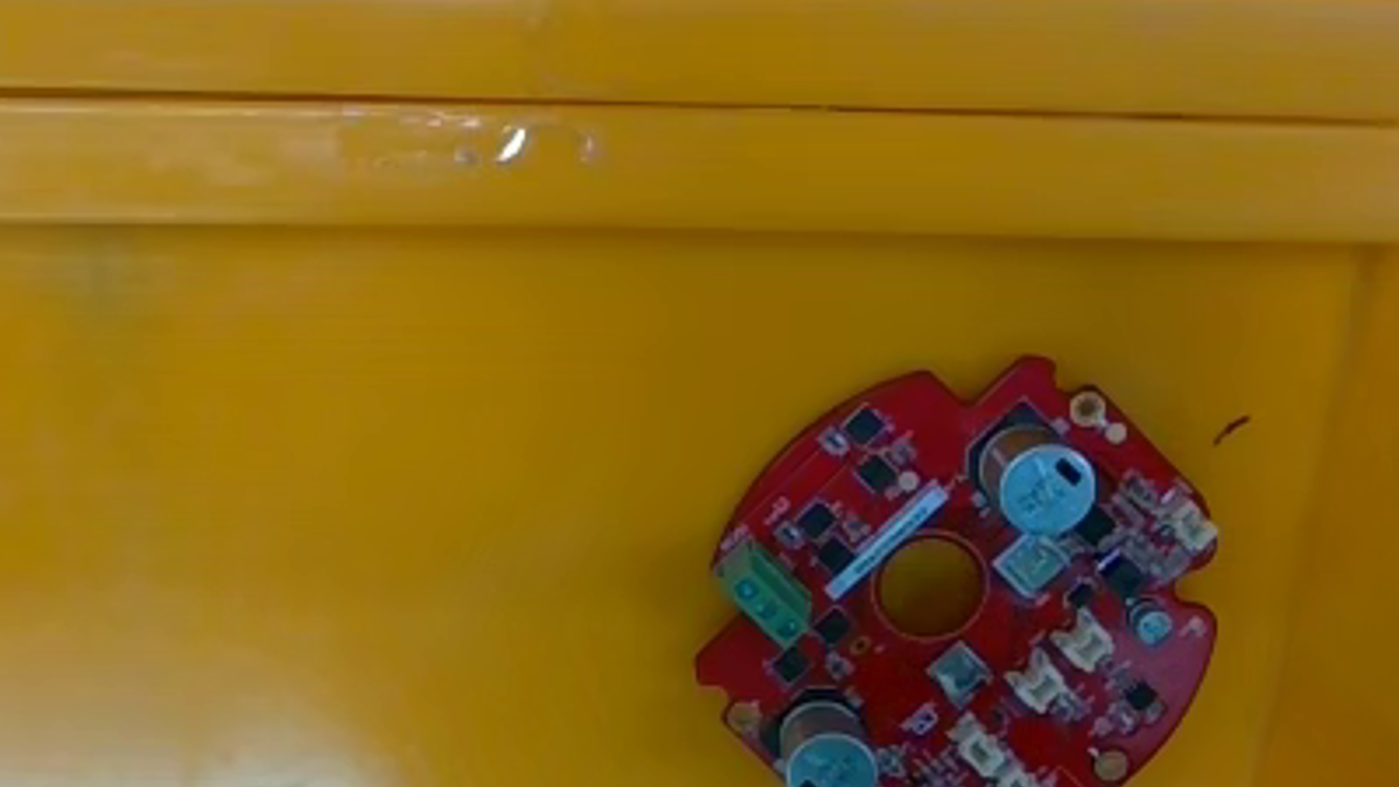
(1) Determine the physical width of the circuit board @ (1071, 638).
[A] 19.1 centimeters
[B] 8.8 centimeters
[C] 4.1 centimeters
Solution: [B]
(2) What's the range from the camera to the circuit board @ (1071, 638)?
[A] 16.1 centimeters
[B] 24.5 centimeters
Solution: [B]
